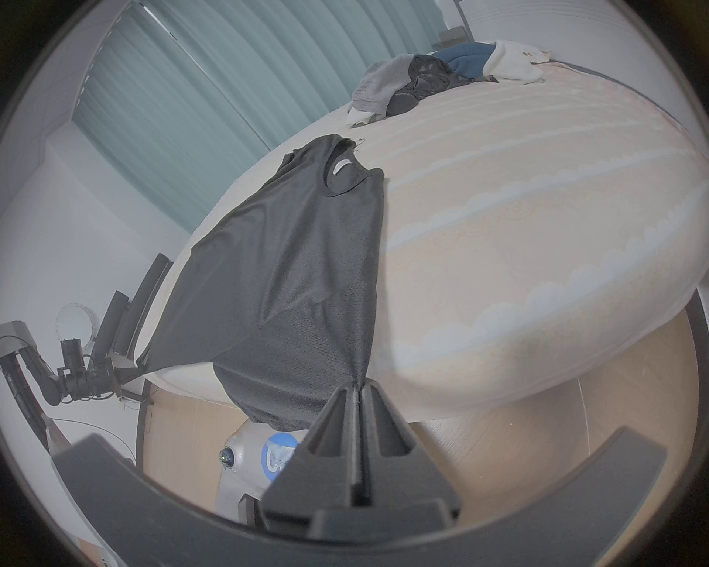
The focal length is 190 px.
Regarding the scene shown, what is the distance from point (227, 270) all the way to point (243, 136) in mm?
1747

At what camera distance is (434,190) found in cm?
14.3

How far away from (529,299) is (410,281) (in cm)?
6.8

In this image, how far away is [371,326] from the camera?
0.353 feet

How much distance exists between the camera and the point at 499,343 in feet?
0.265

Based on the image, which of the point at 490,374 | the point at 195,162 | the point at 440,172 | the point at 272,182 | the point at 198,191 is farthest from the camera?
the point at 198,191

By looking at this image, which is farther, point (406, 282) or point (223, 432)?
point (223, 432)

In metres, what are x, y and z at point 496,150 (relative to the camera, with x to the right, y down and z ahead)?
(0.137, -0.129, 0.132)

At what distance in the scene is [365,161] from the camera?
0.778 feet

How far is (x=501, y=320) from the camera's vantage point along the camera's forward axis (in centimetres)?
8.2

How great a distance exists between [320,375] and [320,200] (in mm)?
193

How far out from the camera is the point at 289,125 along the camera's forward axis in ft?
3.967

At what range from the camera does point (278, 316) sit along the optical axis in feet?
0.474

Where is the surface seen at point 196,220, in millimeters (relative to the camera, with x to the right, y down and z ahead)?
(-2011, -814, 1931)

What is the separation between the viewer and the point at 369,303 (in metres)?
0.113

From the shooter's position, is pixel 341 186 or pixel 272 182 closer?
pixel 341 186

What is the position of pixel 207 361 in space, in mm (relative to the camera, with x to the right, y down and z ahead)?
(-168, 88, 177)

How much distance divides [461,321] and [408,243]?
0.208ft

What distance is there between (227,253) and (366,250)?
0.945 ft

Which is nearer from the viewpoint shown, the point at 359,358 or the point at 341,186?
the point at 359,358

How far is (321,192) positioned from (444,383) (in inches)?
9.42

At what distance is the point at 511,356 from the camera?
0.257ft

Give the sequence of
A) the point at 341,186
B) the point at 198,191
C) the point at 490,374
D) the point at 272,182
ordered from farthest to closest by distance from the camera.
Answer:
1. the point at 198,191
2. the point at 272,182
3. the point at 341,186
4. the point at 490,374
